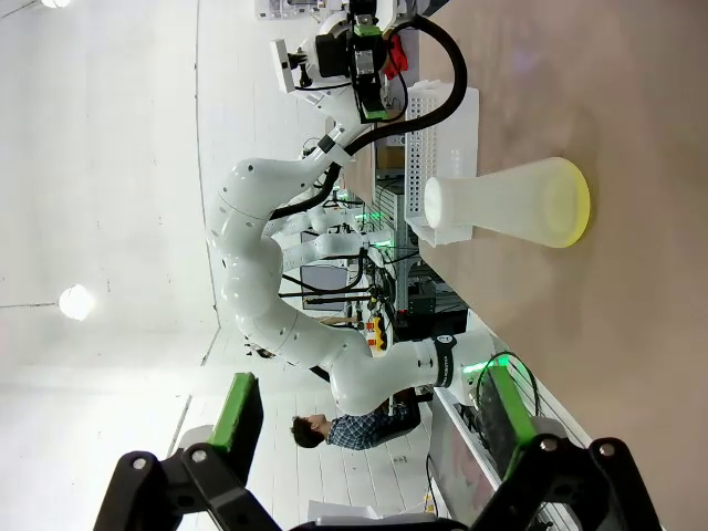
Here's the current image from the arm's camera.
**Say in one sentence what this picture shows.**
A sideways view of a robotics workspace shows a white robot arm, a table holding a translucent container and a white basket, and a person seated in the background.

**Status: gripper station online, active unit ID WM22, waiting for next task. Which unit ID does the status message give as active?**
The active unit ID is WM22.

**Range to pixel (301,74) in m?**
0.50

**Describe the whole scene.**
The view is turned on its side and shows a workspace with a white robot arm beside a brown tabletop. A pale translucent container with a yellow end and a white perforated basket are on the table, and black and green gripper fingers reach in from the bottom edge. Behind them are more robotic equipment, a person in a checked shirt and a white ceiling with lights.

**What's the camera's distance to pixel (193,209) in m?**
4.53

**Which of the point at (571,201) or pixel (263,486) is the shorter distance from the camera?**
point at (571,201)

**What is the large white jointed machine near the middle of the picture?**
It is a robot arm.

